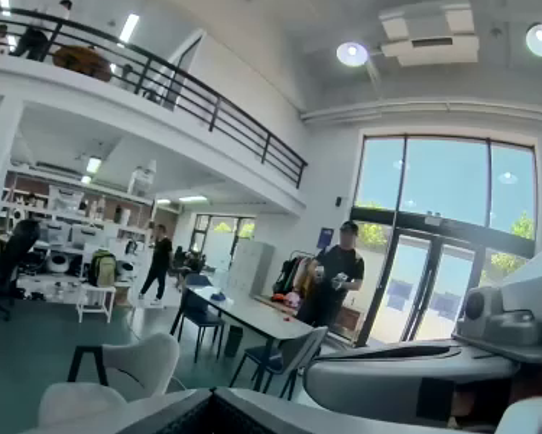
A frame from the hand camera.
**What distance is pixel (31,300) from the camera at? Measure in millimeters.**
Pixel (31,300) sits about 1514 millimeters away.

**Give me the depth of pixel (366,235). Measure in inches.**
About 181.4 inches from the camera.

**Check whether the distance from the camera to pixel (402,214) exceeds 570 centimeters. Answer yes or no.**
No.

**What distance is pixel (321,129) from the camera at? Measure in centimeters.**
573.5 centimeters from the camera.

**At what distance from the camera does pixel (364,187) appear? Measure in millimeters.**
Estimated at 4871 millimeters.

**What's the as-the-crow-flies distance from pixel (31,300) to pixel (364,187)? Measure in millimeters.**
Just about 6116 millimeters.

